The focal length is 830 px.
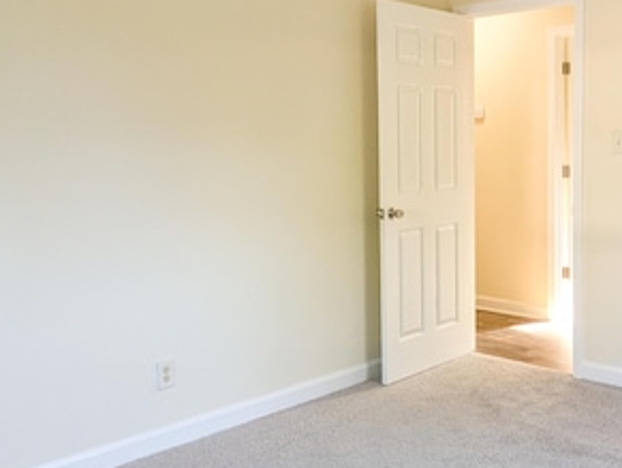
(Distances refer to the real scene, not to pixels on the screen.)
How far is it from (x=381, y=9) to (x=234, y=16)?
2.87 feet

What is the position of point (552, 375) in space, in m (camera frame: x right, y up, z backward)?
(1.35, -0.79, -4.51)

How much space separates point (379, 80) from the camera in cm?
438

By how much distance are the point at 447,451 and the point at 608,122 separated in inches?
77.0

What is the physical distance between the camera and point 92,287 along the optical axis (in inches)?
135

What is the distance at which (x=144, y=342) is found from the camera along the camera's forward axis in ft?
11.9

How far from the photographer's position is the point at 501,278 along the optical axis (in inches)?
250

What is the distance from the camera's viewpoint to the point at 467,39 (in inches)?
193

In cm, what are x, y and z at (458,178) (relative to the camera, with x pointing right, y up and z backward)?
(87, 32, -488)

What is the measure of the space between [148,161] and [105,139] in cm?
21

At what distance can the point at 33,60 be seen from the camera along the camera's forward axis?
3.25 m

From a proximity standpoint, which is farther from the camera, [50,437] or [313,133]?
[313,133]

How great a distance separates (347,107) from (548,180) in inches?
84.8

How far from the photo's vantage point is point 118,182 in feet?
11.5

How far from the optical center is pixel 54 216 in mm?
3316

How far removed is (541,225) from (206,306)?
3086 mm

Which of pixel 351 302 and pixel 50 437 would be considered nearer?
pixel 50 437

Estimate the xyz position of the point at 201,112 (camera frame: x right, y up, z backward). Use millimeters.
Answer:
(-461, 523, -3783)

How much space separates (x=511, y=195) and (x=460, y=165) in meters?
1.44

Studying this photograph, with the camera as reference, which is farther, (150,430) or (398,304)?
(398,304)

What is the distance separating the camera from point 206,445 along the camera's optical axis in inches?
145
